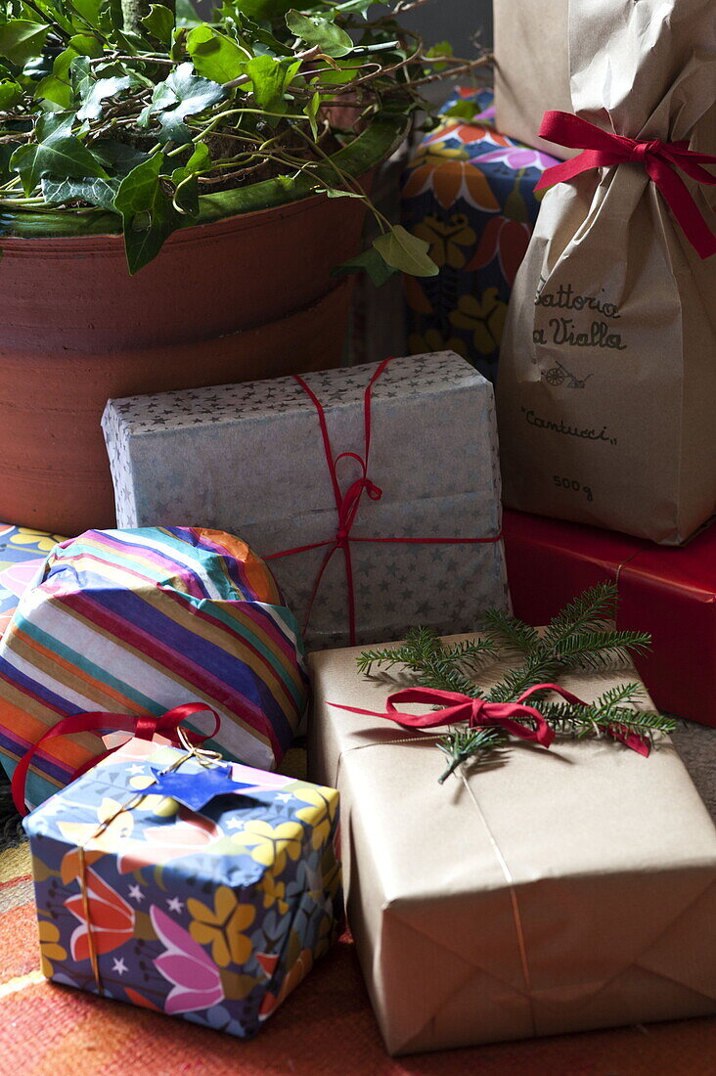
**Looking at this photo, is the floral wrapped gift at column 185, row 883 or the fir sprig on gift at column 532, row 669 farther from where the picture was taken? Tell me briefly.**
Farther: the fir sprig on gift

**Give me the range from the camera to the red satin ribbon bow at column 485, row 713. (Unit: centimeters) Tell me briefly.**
91.2 cm from the camera.

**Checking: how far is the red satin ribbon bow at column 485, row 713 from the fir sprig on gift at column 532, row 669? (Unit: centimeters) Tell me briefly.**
About 6.2 cm apart.

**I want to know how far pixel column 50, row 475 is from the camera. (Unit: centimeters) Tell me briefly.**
Roughly 115.3 cm from the viewpoint.

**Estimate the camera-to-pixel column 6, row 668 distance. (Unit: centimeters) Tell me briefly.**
I'd say 94.2 cm.

